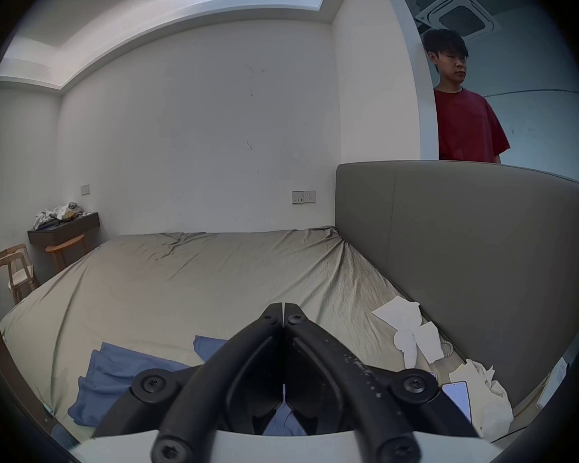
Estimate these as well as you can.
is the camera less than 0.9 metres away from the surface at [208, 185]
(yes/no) no
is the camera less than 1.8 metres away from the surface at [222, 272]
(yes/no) yes
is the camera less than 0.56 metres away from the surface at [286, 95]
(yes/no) no
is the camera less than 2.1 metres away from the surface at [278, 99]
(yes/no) yes
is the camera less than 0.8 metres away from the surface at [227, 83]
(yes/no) no
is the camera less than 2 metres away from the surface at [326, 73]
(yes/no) yes
